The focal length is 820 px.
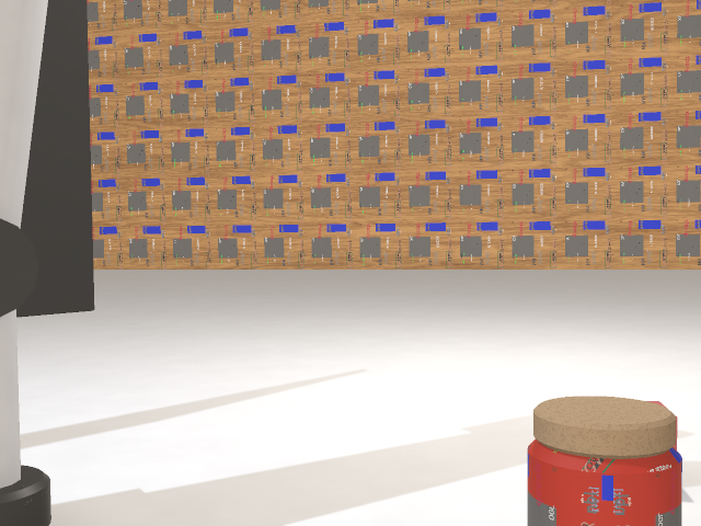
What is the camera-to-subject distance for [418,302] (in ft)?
6.985

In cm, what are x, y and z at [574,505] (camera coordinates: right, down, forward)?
(9.7, 10.5, 35.3)

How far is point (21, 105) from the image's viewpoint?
525 mm

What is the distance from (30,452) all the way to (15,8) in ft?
1.320

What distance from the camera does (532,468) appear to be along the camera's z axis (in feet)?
1.229

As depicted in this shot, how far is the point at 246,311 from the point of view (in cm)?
196.0

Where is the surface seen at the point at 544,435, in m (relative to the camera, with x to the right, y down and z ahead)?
(0.087, 0.077, 0.368)

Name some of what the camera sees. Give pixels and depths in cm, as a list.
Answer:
- jar (604, 464): 35.0 cm

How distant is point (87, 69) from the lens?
779 mm

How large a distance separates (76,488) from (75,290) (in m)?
0.209

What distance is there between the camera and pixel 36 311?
75.0 centimetres

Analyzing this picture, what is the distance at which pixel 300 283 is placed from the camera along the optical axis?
2.949 metres

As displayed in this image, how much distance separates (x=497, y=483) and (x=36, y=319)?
146.7 cm

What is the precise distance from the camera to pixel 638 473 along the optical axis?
13.62 inches
